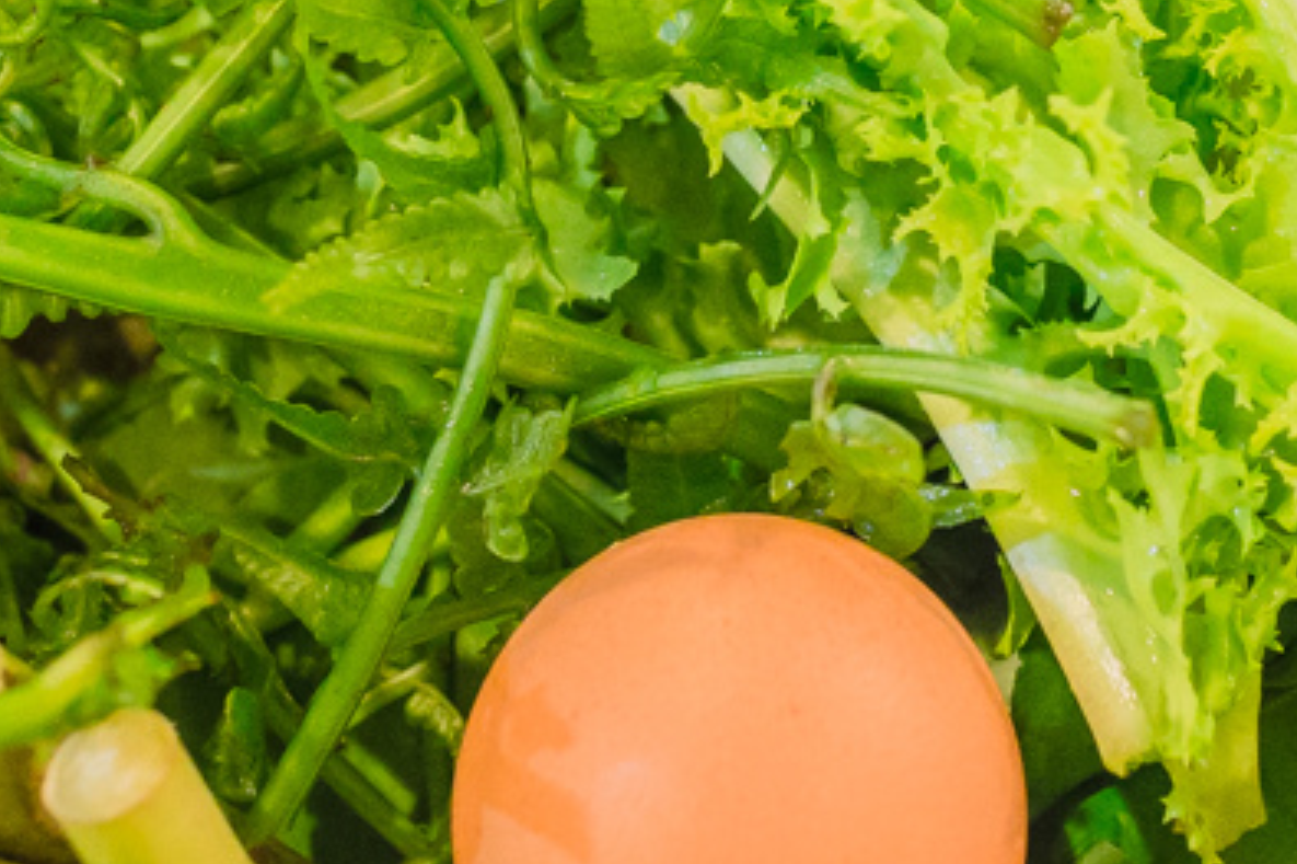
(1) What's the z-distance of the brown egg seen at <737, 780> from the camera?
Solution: 16.9 cm
